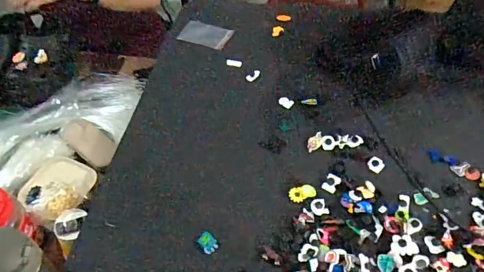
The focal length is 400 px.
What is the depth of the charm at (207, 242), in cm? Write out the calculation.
Edge pixels: (200, 235), (214, 251)
True size: about 3.0 cm
Size in pixels = sqrt((214 - 200)^2 + (251 - 235)^2) = 21 px
Depth = focal length * true size / size in pixels = 400 * 3.0 / 21 = 57.1 cm
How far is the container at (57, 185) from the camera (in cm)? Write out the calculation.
Edge pixels: (34, 215), (86, 164)
True size: about 12.5 cm
Size in pixels = sqrt((86 - 34)^2 + (215 - 164)^2) = 73 px
Depth = focal length * true size / size in pixels = 400 * 12.5 / 73 = 68.5 cm
